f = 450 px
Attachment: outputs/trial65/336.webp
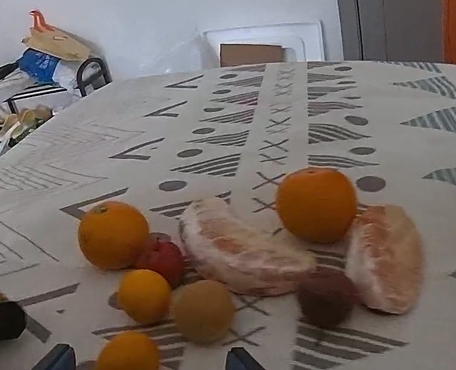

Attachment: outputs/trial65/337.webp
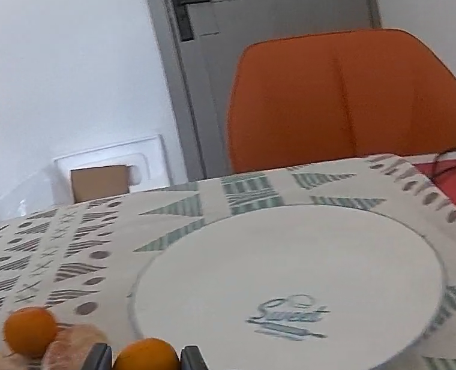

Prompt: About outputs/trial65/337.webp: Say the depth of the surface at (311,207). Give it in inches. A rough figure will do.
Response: 14 inches

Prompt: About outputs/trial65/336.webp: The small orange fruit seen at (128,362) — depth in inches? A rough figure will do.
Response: 6 inches

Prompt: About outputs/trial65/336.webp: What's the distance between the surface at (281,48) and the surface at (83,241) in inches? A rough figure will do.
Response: 60 inches

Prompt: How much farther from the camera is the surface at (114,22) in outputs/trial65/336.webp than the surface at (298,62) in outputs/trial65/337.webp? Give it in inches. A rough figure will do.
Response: 37 inches

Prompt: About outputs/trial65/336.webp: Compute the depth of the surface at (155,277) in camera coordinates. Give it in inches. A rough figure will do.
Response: 8 inches

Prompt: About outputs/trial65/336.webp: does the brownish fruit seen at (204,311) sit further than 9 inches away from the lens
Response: nope

